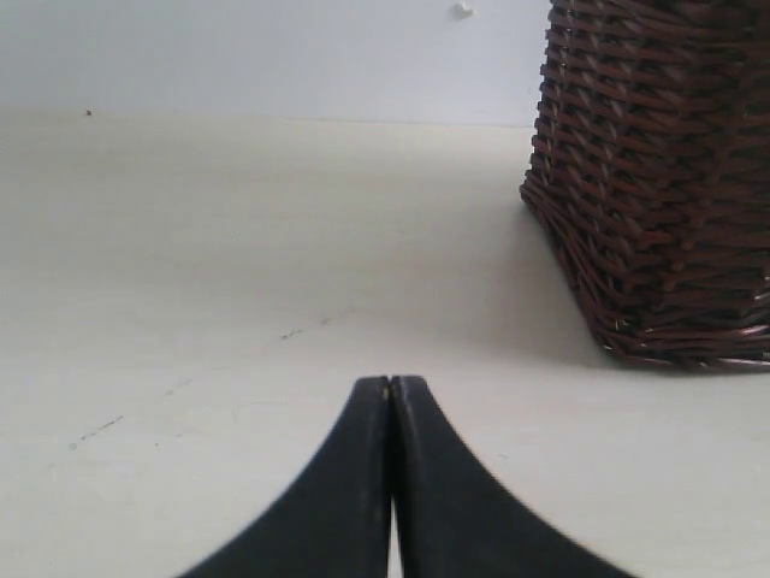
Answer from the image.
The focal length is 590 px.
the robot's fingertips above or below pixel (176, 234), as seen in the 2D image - Below
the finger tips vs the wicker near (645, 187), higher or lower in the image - Lower
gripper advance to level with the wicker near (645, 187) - 24.2 cm
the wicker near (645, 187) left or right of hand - Right
